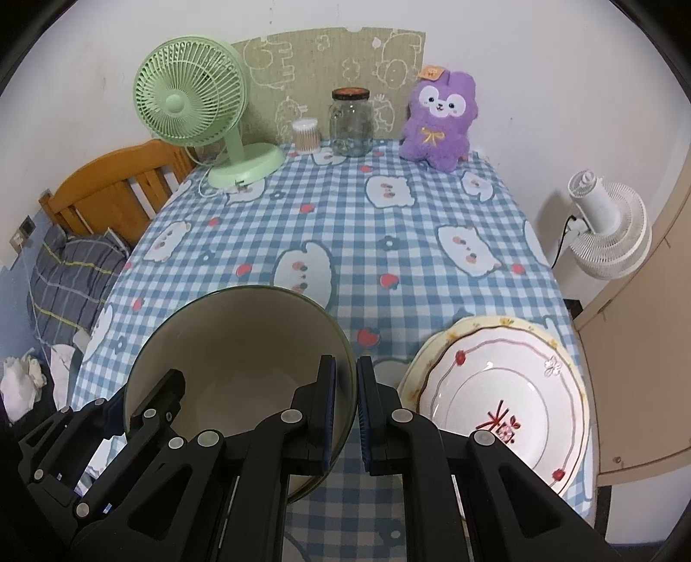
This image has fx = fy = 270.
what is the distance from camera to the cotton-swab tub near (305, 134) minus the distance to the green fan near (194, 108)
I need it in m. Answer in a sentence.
The front-to-back separation from the green fan near (194, 108) back to the cotton-swab tub near (305, 134) is 0.186 m.

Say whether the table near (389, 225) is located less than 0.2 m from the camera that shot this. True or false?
false

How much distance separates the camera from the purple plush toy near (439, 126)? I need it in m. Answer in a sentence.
The image puts the purple plush toy near (439, 126) at a depth of 0.393 m.

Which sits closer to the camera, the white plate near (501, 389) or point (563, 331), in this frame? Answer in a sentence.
Depth-wise, of the white plate near (501, 389) and point (563, 331), the nearer is the white plate near (501, 389).

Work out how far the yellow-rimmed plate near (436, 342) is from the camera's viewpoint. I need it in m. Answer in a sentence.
Looking through the camera, the yellow-rimmed plate near (436, 342) is about 0.225 m away.

